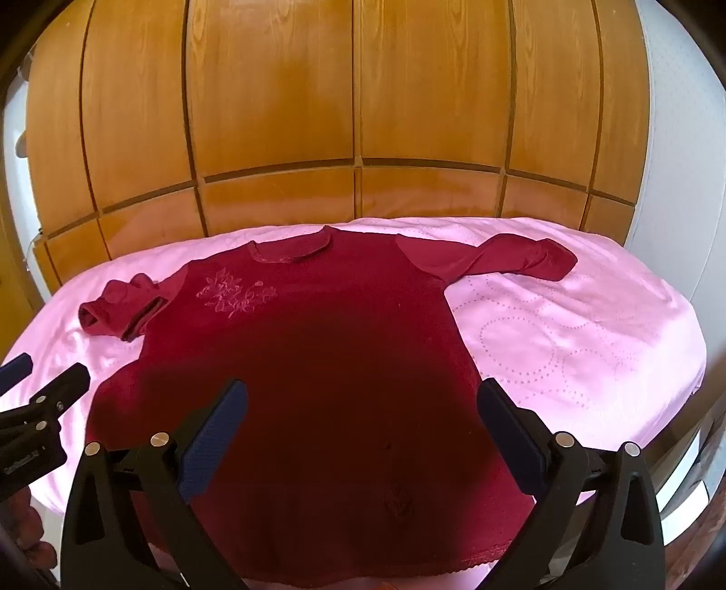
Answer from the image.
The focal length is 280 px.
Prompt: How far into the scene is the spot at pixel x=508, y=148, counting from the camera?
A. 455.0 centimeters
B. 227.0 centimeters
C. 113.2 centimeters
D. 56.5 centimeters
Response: D.

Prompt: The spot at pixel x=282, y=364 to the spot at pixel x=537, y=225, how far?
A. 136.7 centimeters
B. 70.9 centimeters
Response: B.

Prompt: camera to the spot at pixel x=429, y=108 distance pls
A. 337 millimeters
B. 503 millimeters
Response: B.

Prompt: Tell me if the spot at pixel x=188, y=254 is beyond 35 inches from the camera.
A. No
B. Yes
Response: A.

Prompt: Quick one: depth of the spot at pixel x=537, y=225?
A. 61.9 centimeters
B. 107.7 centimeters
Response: A.

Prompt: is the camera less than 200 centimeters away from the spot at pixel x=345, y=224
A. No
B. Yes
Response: B.

